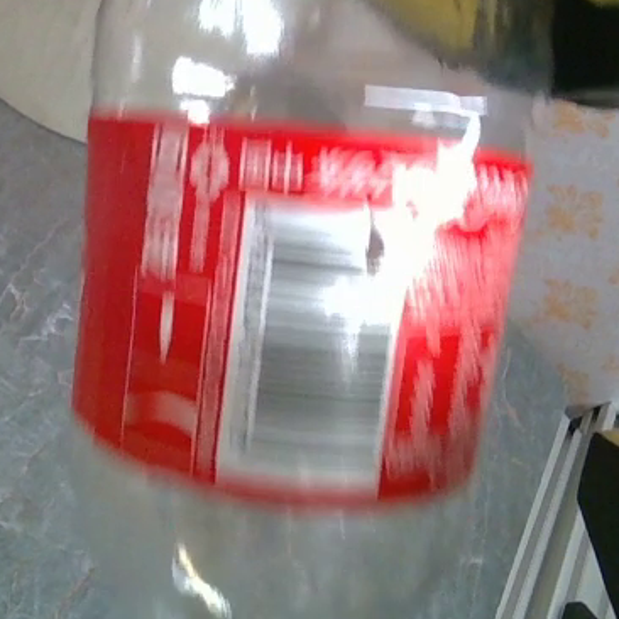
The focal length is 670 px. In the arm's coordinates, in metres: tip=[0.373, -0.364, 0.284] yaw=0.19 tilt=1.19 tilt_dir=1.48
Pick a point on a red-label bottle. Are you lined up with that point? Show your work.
Red-label bottle: pixel (301, 320)
Going straight down, the gripper lands at: (250, 465)
Offset right in the picture ≈ -0.007 m (measured parallel to the ground, though from here the point appears right of the landing spot)
Offset up in the picture ≈ 0.011 m
Picture right, in the arm's axes = (cos(yaw), sin(yaw)) = (cos(0.19), sin(0.19)) = (0.982, 0.189)
Picture up, in the arm's axes = (-sin(yaw), cos(yaw)) = (-0.189, 0.982)
Move = offset right · picture right + offset up · picture up = -0.007 · (0.982, 0.189) + 0.011 · (-0.189, 0.982) = (-0.009, 0.009) m
Goal = tip + move = (0.373, -0.364) + (-0.009, 0.009) = (0.364, -0.355) m
Length of the move = √((-0.009)² + 0.009²) = 0.013 m
Lined up (within 0.02 m)? 0.013 < 0.02, so yes
